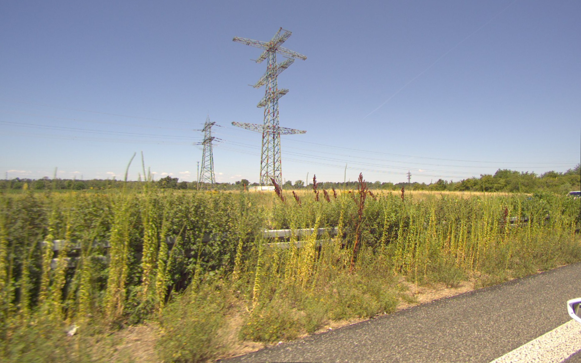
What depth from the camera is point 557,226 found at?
8.20 m

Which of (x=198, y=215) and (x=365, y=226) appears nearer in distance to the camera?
(x=198, y=215)

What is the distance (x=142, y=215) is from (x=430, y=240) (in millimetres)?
5030

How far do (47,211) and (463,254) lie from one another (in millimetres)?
6673

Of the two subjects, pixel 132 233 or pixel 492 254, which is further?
pixel 492 254

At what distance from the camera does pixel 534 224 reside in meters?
7.42

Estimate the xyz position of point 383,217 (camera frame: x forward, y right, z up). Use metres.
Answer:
(5.31, 1.61, -0.57)

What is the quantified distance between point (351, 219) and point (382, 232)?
618mm

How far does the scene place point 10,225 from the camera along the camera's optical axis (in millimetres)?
3052

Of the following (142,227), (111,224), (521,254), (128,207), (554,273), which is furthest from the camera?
(521,254)

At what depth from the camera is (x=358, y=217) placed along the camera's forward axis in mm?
5164

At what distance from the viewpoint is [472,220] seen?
21.6 ft

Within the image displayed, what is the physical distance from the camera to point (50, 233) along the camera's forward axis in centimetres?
318

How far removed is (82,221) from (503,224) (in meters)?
9.03

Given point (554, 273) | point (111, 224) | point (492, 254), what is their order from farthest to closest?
point (492, 254)
point (554, 273)
point (111, 224)

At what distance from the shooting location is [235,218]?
4.40 m

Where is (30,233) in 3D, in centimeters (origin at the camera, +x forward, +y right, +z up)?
(318, -280, -51)

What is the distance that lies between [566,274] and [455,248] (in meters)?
1.84

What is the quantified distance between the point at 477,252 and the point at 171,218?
17.8 ft

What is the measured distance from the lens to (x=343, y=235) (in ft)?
17.0

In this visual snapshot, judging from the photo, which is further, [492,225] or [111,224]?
[492,225]

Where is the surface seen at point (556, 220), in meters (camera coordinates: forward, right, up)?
(8.50, 7.52, -1.03)

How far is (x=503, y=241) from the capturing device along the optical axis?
6393 mm
